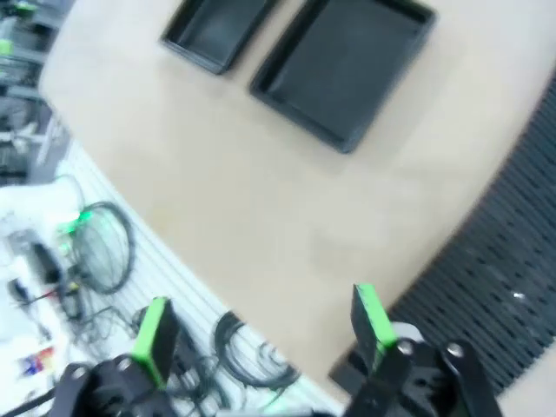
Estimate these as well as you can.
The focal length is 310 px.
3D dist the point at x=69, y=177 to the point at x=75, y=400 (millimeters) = 864
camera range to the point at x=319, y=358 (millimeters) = 349
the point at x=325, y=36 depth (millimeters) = 320
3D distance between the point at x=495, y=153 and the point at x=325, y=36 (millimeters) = 228
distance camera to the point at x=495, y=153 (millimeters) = 264
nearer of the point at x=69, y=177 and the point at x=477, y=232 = point at x=477, y=232
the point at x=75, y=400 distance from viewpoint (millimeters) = 66
